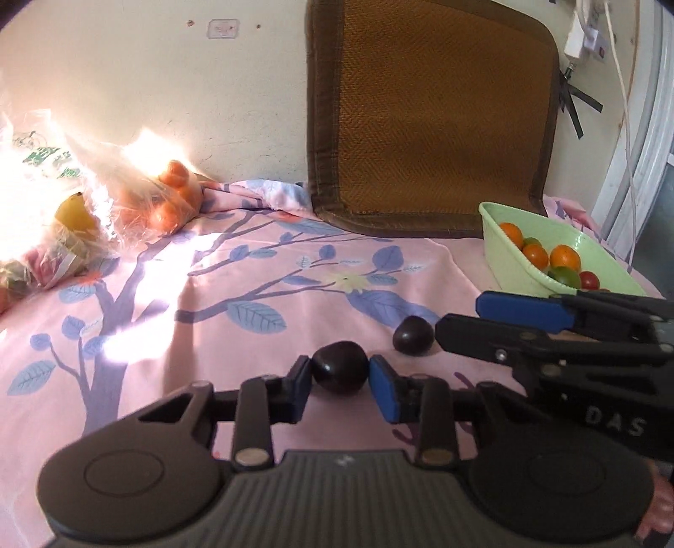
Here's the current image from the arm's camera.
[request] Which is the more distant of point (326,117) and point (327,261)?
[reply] Point (326,117).
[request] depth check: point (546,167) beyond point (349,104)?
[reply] Yep.
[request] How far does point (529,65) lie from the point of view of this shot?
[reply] ~29.6 cm.
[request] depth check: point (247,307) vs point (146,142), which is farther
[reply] Point (146,142).
